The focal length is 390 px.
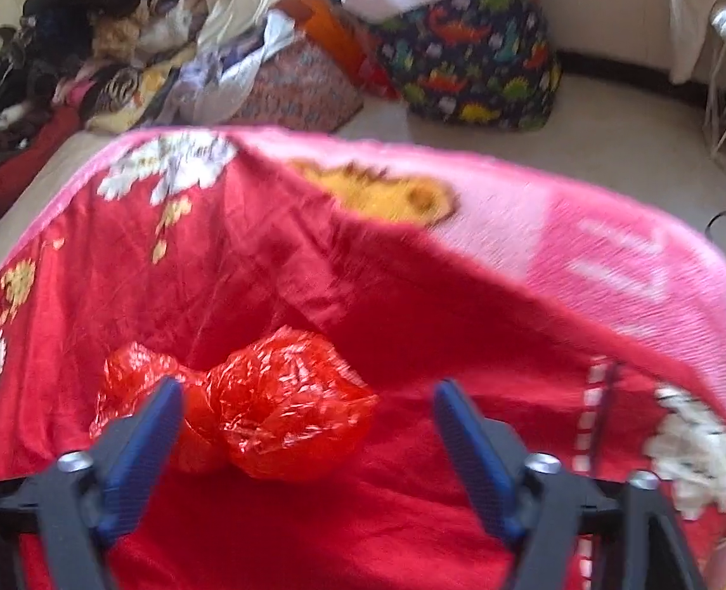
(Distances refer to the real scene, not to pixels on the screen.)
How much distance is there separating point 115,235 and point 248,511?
27.7cm

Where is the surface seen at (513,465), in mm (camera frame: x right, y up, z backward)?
(35, -38, -76)

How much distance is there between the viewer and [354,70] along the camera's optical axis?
51.41 inches

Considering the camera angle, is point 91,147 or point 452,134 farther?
point 452,134

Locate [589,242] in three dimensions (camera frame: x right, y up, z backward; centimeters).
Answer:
(11.4, 2.5, -16.9)

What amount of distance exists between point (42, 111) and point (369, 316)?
1607 mm

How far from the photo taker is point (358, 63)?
1307 mm

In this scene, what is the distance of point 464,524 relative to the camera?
0.396 ft

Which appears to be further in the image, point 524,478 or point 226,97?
point 226,97

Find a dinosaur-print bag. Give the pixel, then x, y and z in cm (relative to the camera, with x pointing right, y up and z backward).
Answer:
(477, 44), at (29.4, 58.4, -75.9)

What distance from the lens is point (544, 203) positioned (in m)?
0.192

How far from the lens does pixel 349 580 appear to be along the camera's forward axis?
113 mm

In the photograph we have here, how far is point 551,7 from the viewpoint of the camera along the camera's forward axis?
0.849m

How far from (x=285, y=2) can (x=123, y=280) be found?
4.400 feet

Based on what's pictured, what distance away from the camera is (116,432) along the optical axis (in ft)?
0.253

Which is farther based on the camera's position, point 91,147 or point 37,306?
point 91,147

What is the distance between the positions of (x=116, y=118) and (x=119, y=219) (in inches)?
47.33

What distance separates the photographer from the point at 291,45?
1.061 metres
